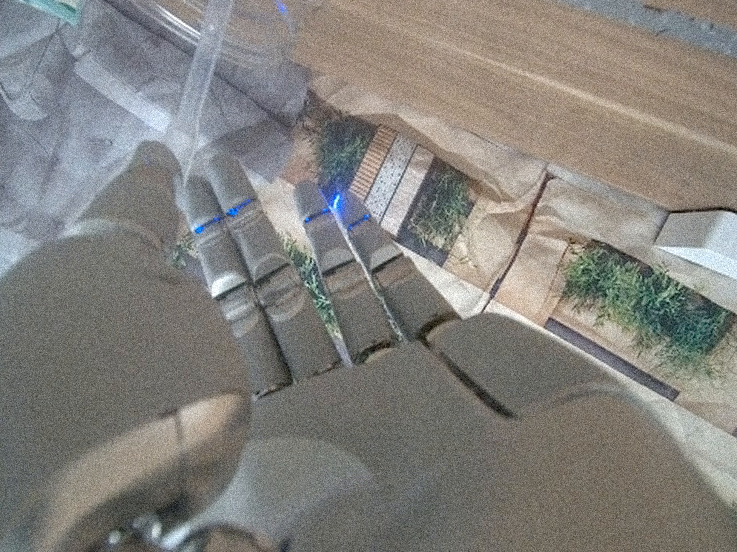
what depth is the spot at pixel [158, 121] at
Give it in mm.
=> Approximately 511 millimetres.
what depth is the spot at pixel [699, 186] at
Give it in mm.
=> Approximately 420 millimetres.
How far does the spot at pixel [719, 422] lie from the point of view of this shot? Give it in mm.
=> Approximately 532 millimetres.
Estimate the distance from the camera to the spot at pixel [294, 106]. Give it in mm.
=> Approximately 498 millimetres.
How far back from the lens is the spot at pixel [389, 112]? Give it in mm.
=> Approximately 503 millimetres.
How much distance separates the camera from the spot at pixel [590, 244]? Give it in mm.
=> Approximately 507 millimetres.
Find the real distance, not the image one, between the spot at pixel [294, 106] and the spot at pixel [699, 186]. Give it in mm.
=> Approximately 480 millimetres.
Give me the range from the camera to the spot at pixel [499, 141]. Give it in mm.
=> Approximately 499 millimetres.
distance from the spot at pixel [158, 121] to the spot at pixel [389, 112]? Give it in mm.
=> Approximately 363 millimetres.
